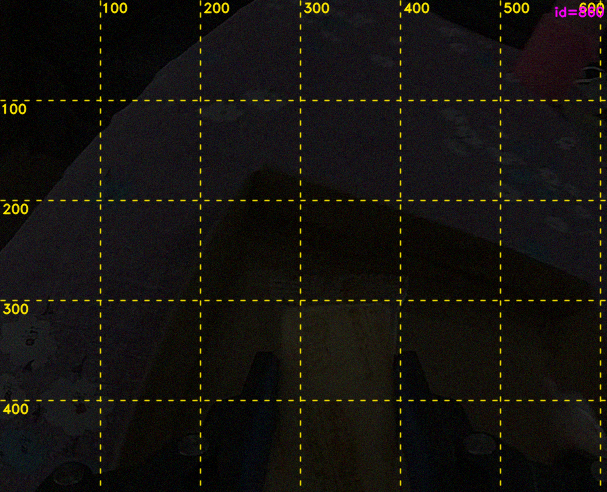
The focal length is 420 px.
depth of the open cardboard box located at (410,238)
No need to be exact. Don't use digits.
eight inches
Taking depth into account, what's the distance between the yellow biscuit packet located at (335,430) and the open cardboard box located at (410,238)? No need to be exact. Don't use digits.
five inches
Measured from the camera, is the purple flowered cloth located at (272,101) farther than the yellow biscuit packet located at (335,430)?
yes
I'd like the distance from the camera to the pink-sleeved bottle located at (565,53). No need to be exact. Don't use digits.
fifteen inches
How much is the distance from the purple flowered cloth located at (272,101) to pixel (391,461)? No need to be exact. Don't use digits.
nine inches
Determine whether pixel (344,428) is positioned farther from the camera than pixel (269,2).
no
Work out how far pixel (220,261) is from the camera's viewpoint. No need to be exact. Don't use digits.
seven inches
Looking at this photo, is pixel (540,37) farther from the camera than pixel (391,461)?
yes
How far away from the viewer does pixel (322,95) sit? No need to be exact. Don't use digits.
twelve inches
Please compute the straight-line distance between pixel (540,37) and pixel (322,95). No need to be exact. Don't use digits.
thirteen inches
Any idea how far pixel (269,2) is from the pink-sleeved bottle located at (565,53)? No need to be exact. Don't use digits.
fourteen inches
